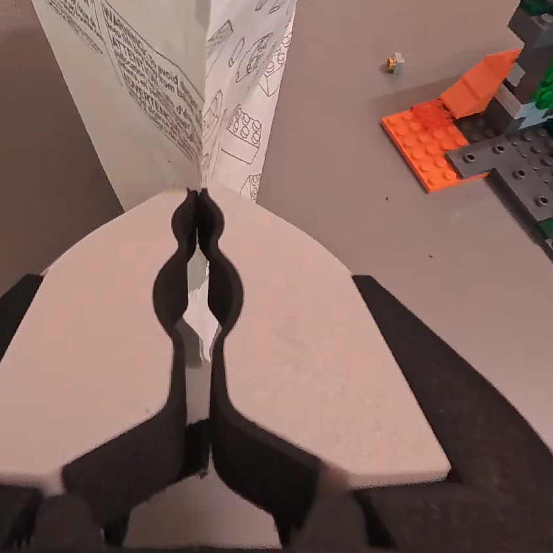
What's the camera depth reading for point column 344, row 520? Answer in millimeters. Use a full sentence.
The distance from the camera to point column 344, row 520 is 63 millimeters.

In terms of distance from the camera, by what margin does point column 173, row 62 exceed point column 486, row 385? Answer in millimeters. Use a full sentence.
With point column 486, row 385 set to zero depth, point column 173, row 62 sits at 24 millimeters.

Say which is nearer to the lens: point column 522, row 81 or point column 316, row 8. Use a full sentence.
Of point column 522, row 81 and point column 316, row 8, the camera is closer to point column 522, row 81.

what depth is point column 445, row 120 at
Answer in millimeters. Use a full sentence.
Point column 445, row 120 is at a depth of 275 millimeters.

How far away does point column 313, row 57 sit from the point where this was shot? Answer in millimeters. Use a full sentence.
The scene depth at point column 313, row 57 is 296 millimeters.

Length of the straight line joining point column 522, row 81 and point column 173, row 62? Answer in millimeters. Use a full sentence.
A string stretched from point column 522, row 81 to point column 173, row 62 would measure 199 millimeters.

